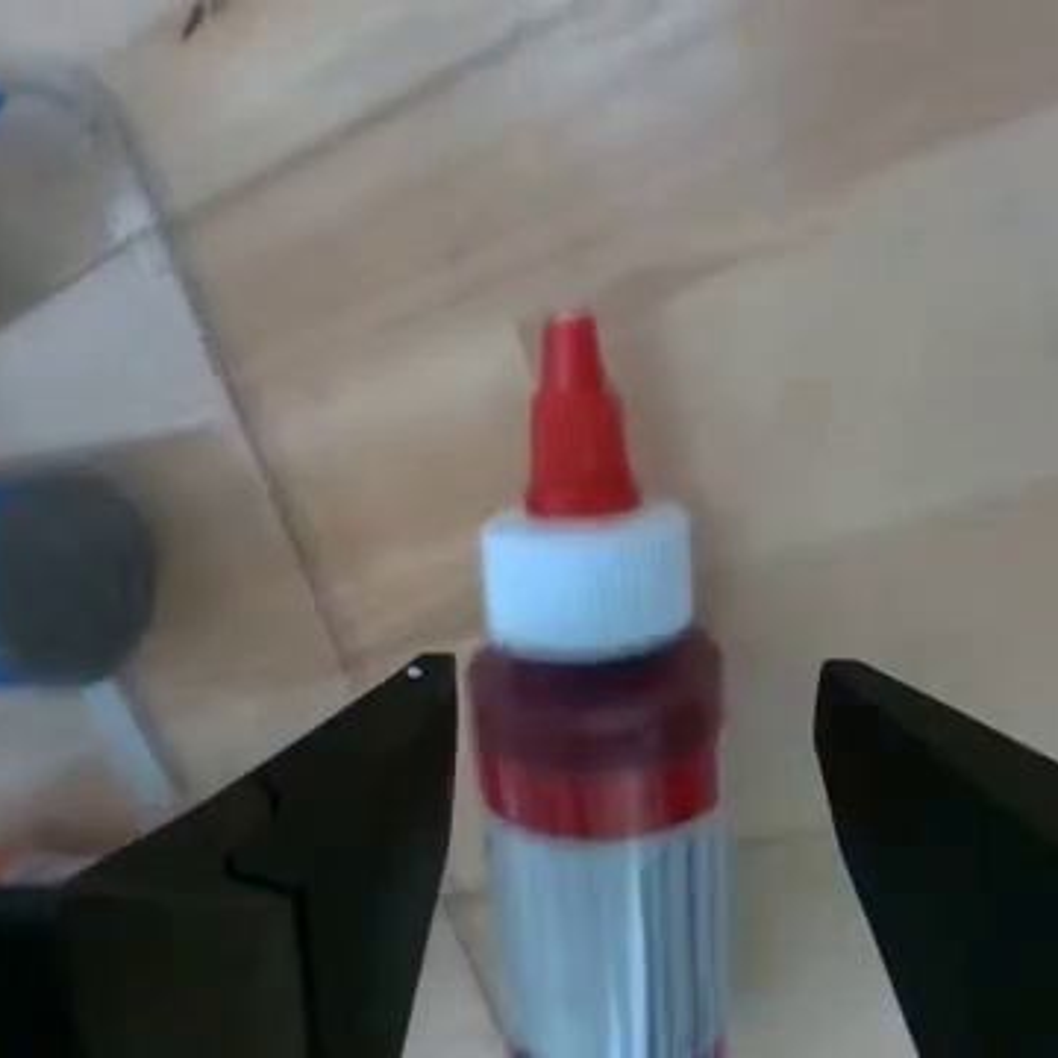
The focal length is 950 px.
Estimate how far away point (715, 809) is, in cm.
12.9
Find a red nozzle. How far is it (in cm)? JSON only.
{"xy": [586, 486], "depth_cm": 12.2}
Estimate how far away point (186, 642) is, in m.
0.176
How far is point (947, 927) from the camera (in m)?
0.077
